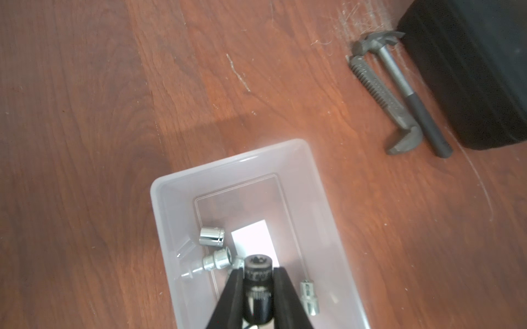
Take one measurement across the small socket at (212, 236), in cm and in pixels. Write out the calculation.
Actual size ≈ 2.2 cm
Edge pixels: (200, 235), (224, 238)
Size in pixels = sqrt((224 - 200)^2 + (238 - 235)^2) = 24 px
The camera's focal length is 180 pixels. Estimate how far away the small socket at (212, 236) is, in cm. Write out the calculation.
Distance from the camera = focal length * actual size / size in pixels = 180 * 2.2 / 24 = 16.5 cm
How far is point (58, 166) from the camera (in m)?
0.183
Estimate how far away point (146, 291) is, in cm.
17.1
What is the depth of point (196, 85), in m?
0.216
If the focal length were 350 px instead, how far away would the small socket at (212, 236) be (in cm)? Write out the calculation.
Distance from the camera = focal length * actual size / size in pixels = 350 * 2.2 / 24 = 32.1 cm
